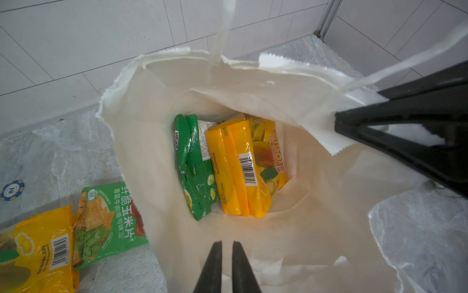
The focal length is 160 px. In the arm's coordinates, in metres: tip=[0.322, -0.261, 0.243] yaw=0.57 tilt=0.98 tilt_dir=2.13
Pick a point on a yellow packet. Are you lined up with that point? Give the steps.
Yellow packet: at (244, 193)
Where the gripper would land, going straight down: (222, 254)
Offset right in the picture ~ 0.030 m
Offset up in the picture ~ 0.067 m
Picture right, in the arm's axes = (cos(yaw), sin(yaw)) = (cos(0.57), sin(0.57)) = (0.842, 0.540)
Picture up, in the arm's axes = (-sin(yaw), cos(yaw)) = (-0.540, 0.842)
Move = offset right * picture right + offset up * picture up = 0.030 * (0.842, 0.540) + 0.067 * (-0.540, 0.842) = (-0.011, 0.073) m
New position = tip + move = (0.322, -0.261) + (-0.011, 0.073) = (0.311, -0.188) m
Distance to move = sqrt((-0.011)**2 + 0.073**2) = 0.074 m
Lined up (within 0.02 m)? 0.074 >= 0.02, so no
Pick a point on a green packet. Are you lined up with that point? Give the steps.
Green packet: at (109, 231)
Where the gripper would land, going straight down: (222, 254)
Offset right in the picture ~ -0.194 m
Offset up in the picture ~ 0.033 m
Picture right, in the arm's axes = (cos(yaw), sin(yaw)) = (cos(0.57), sin(0.57)) = (0.842, 0.540)
Picture up, in the arm's axes = (-sin(yaw), cos(yaw)) = (-0.540, 0.842)
Move = offset right * picture right + offset up * picture up = -0.194 * (0.842, 0.540) + 0.033 * (-0.540, 0.842) = (-0.181, -0.077) m
New position = tip + move = (0.322, -0.261) + (-0.181, -0.077) = (0.141, -0.338) m
Distance to move = sqrt((-0.181)**2 + (-0.077)**2) = 0.197 m
Lined up (within 0.02 m)? 0.197 >= 0.02, so no
